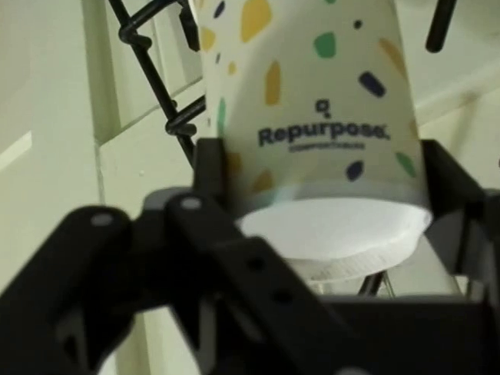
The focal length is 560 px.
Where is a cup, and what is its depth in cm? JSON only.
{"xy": [310, 111], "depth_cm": 14.5}
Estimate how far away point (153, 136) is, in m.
0.42
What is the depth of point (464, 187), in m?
0.13
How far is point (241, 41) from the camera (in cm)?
16.5
